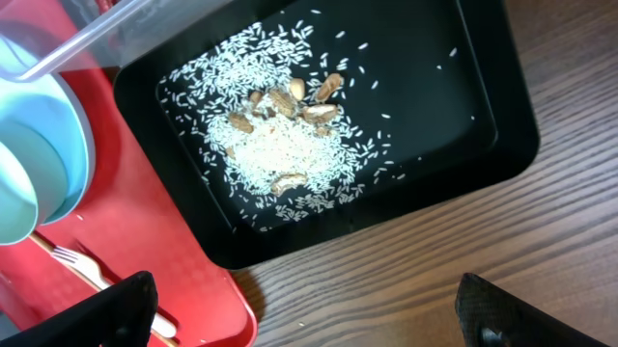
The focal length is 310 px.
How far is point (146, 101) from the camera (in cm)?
26.3
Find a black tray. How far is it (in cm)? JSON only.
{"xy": [462, 126], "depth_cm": 24.6}
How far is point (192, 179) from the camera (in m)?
0.29
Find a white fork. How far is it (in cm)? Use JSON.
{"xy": [82, 263], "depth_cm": 34.1}
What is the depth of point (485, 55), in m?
0.22
